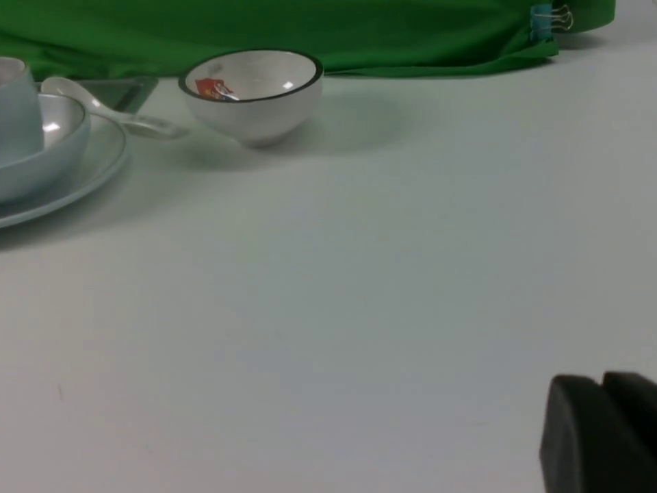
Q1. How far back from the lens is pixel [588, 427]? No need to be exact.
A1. Pixel [588, 427] sits about 9 centimeters away.

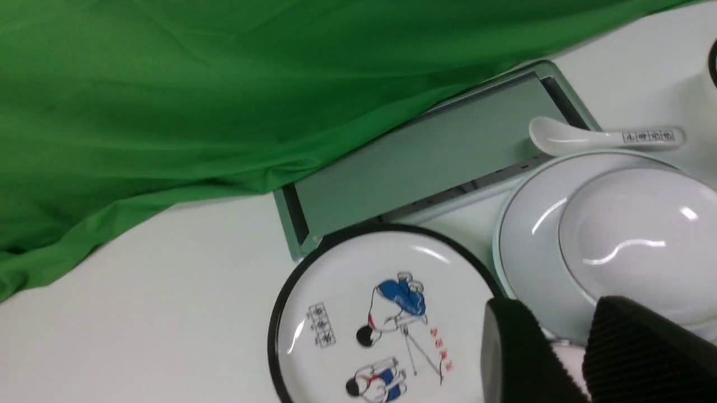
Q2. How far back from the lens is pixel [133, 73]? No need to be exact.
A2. Pixel [133, 73] sits about 37 centimeters away.

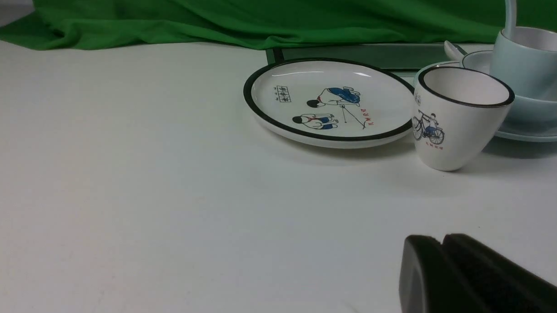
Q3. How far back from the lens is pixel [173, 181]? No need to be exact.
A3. Pixel [173, 181] sits about 34 centimeters away.

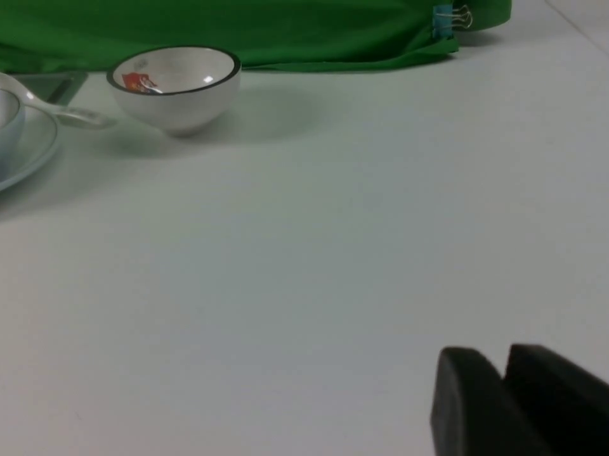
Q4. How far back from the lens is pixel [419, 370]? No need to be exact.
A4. Pixel [419, 370] sits about 29 centimeters away.

